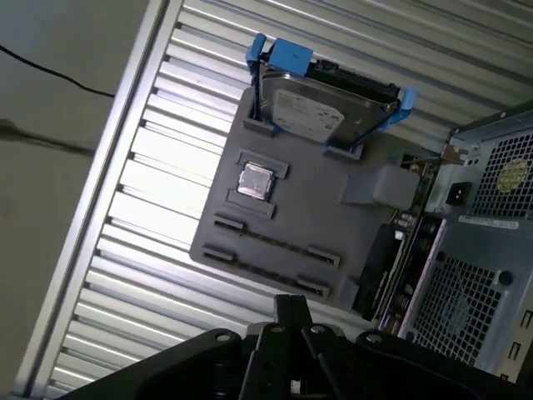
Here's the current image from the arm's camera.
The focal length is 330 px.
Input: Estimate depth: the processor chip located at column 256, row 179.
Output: 35.7 centimeters
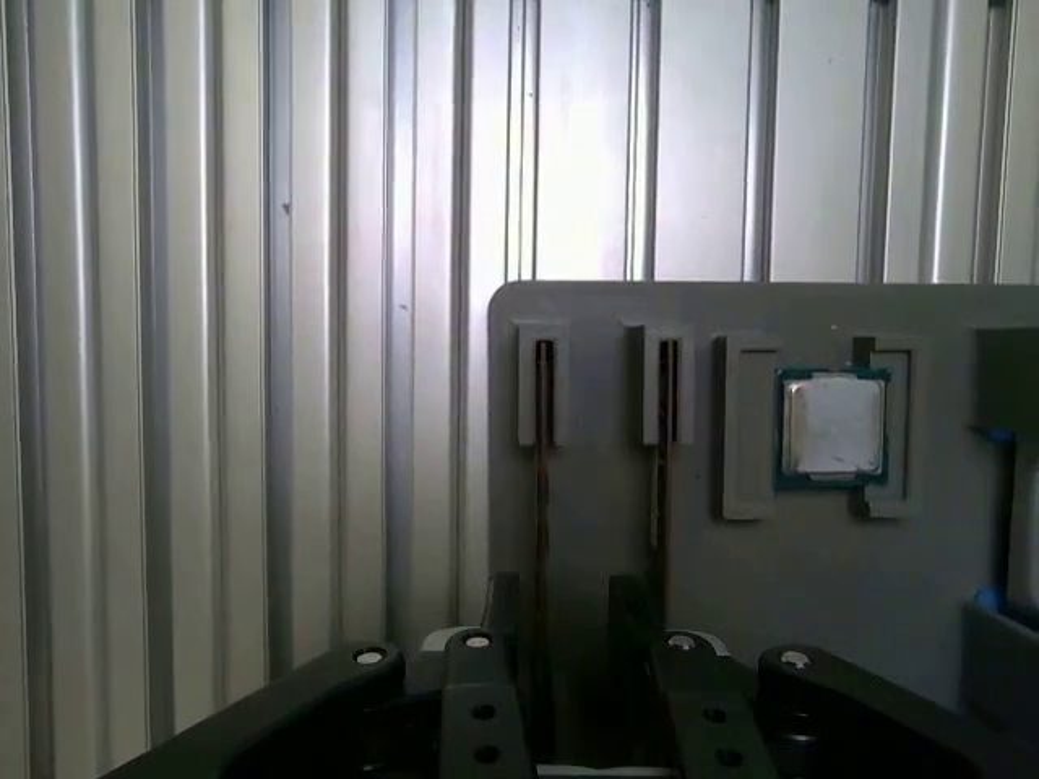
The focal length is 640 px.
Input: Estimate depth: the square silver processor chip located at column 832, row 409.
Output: 19.5 centimeters
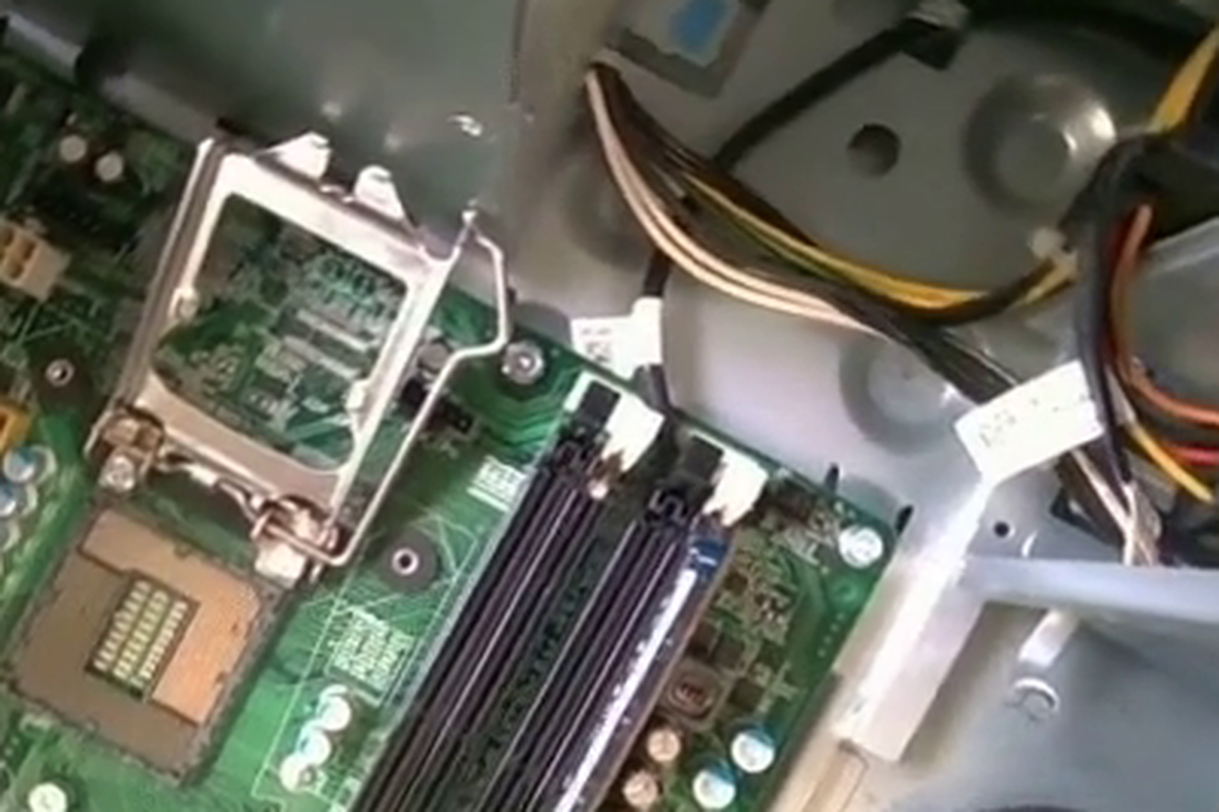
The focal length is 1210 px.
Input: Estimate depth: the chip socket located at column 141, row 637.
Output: 22.7 centimeters
